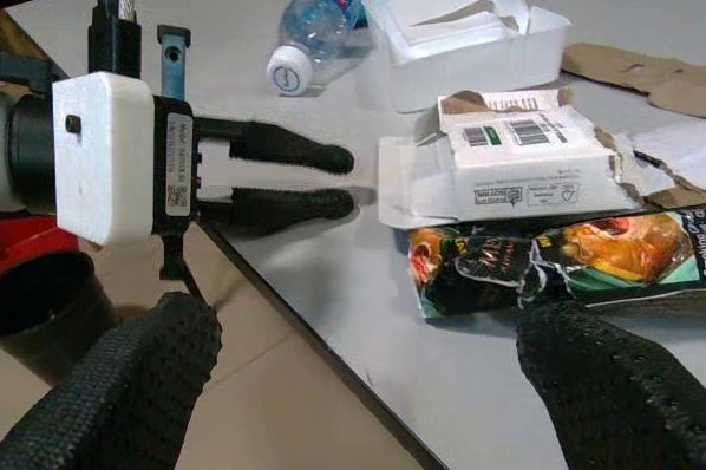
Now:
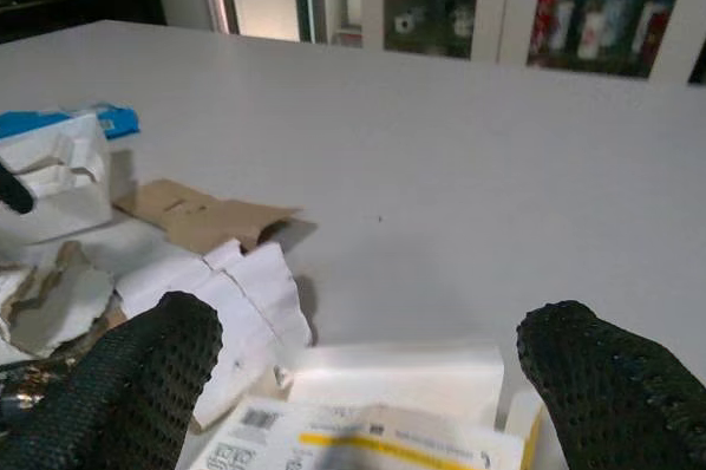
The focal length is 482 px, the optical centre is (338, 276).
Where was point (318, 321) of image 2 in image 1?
out of view
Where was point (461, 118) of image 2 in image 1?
out of view
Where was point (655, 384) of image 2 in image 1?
on the gripper
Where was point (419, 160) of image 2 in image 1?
out of view
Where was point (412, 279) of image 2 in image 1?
out of view
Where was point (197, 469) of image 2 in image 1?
out of view
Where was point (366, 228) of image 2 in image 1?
out of view
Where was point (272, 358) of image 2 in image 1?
out of view
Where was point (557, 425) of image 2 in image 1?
on the gripper
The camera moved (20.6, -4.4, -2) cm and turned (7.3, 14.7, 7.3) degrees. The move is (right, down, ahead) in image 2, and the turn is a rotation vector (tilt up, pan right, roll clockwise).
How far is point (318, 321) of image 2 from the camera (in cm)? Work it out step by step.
Match in image 1: out of view, so can't triangulate
Estimated depth ~ 24.1 cm
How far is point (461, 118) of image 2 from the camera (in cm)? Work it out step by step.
Match in image 1: out of view, so can't triangulate
Estimated depth ~ 42.7 cm
